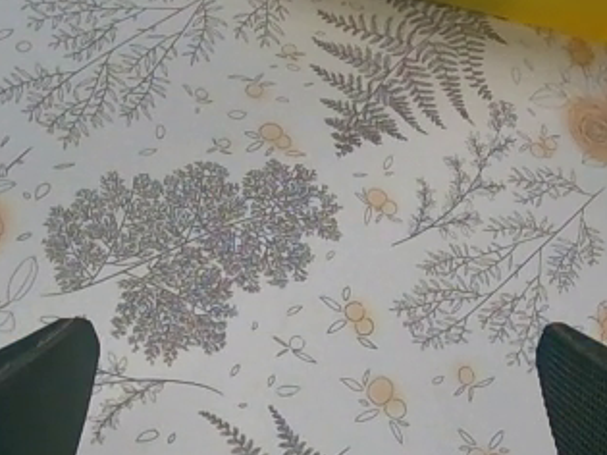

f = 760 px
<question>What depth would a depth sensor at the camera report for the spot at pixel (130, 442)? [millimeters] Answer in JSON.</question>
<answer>{"answer_mm": 285}</answer>
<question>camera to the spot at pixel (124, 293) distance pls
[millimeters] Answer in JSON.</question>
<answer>{"answer_mm": 310}</answer>
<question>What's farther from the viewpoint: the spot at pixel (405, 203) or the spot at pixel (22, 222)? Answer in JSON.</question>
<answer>{"answer": "spot at pixel (405, 203)"}</answer>
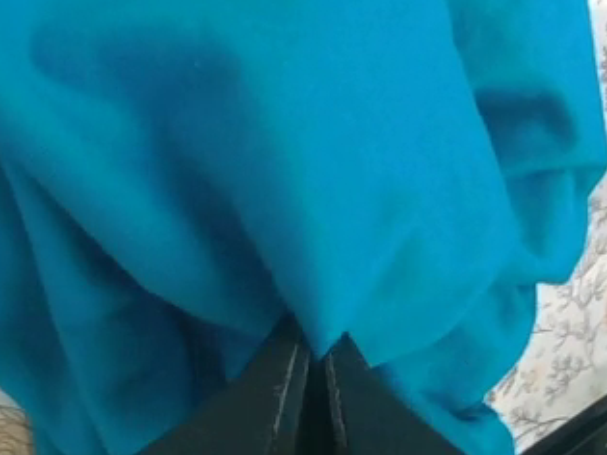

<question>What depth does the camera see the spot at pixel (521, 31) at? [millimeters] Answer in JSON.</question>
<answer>{"answer_mm": 183}</answer>
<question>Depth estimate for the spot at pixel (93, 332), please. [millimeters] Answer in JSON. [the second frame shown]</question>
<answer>{"answer_mm": 150}</answer>
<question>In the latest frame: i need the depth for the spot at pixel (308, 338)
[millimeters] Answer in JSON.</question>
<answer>{"answer_mm": 125}</answer>
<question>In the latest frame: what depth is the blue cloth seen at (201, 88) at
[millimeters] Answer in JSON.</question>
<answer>{"answer_mm": 130}</answer>
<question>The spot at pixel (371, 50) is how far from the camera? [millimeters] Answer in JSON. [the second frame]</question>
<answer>{"answer_mm": 143}</answer>
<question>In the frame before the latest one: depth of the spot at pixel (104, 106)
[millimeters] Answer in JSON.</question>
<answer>{"answer_mm": 345}</answer>
